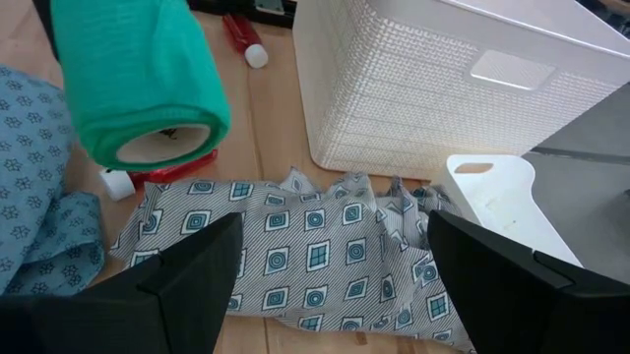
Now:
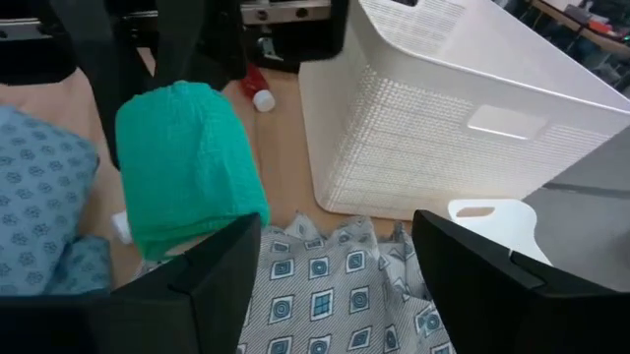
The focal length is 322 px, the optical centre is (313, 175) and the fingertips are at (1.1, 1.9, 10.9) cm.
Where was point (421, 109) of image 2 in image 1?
[423, 55]
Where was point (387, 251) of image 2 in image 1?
[384, 204]
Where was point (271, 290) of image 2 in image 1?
[266, 241]
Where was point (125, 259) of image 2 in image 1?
[116, 215]
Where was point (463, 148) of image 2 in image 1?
[464, 100]
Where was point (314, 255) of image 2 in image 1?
[310, 207]
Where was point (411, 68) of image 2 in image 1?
[414, 6]
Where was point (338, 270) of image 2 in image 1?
[334, 222]
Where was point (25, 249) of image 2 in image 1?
[7, 202]
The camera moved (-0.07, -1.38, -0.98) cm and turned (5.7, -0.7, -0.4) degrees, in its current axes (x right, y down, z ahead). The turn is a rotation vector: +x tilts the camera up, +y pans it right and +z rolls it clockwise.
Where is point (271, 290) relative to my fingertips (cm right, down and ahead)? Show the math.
Match in image 1: (266, 241)
Lens distortion: small
With the camera's turn undone = (266, 241) rotated by (-5.7, 0.7, 0.4) degrees = (268, 275)
Parallax in y = 275 - 290 = -15 px
Pixels from centre = 275 - 175 = 100 px
Depth = (focal length · move down - pixels from centre · move ahead) / parallax = (322 · (-1.38) - 100 · (-0.98)) / (-15) = (-444.36 - (-98)) / (-15) = -346.36 / (-15) = 23.1 cm
Right of the camera = (x - centre x) · depth / focal length = (271 - 313) · 23.1 / 322 = -3.0 cm
Down from the camera = (y - centre y) · depth / focal length = (290 - 175) · 23.1 / 322 = 8.2 cm
Offset = (right, down, depth) - fingertips = (-3.0, 8.2, 23.1) - (1.1, 1.9, 10.9) = (-4.1, 6.3, 12.2) cm
If I closed now, would that point be between the fingertips? no
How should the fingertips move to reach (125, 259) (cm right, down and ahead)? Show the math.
Match in image 1: (116, 215)
Lens distortion: small
With the camera's turn undone = (116, 215) rotated by (-5.7, 0.7, 0.4) degrees = (118, 246)
Parallax in y = 246 - 259 = -13 px
Pixels from centre = 246 - 175 = 71 px
Depth = (focal length · move down - pixels from centre · move ahead) / parallax = (322 · (-1.38) - 71 · (-0.98)) / (-13) = (-444.36 - (-69.58)) / (-13) = -374.78 / (-13) = 28.8 cm
Right of the camera ≈ -17.0 cm
Down from the camera ≈ 7.6 cm
Offset = (right, down, depth) - fingertips = (-17.0, 7.6, 28.8) - (1.1, 1.9, 10.9) = (-18.1, 5.7, 17.9) cm
If I closed now, would that point be between the fingertips? no
